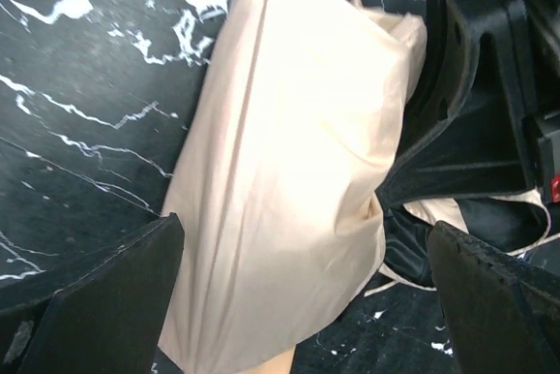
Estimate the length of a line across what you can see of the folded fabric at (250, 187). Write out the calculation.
True size: about 8.6 cm
Edge pixels: (176, 164), (383, 229)
Size in pixels = sqrt((383 - 176)^2 + (229 - 164)^2) = 217 px
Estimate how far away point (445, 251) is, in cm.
13.2
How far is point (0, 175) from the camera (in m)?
0.166
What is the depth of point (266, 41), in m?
0.134
